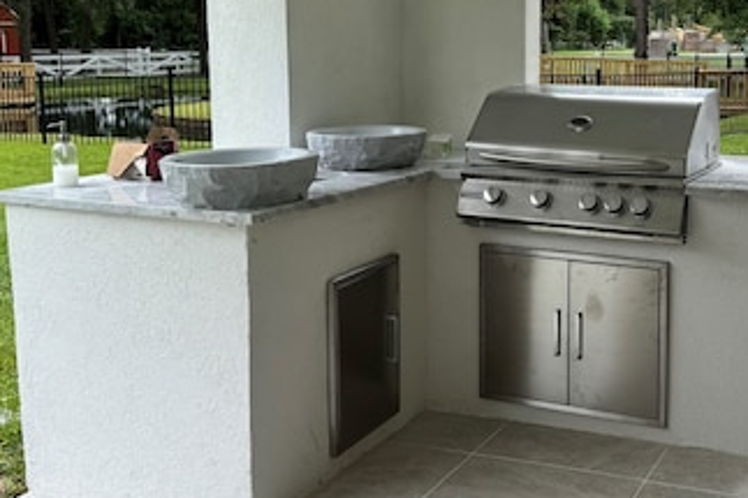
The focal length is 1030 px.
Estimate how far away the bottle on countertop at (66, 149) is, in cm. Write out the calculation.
Endpoints: (62, 121), (66, 187)
Physical size ≈ 22.1 cm
Size in pixels = √((66 - 62)² + (187 - 121)²) = 66 px
Distance = focal length × physical size / size in pixels = 1030 × 22.1 / 66 = 344.9 cm
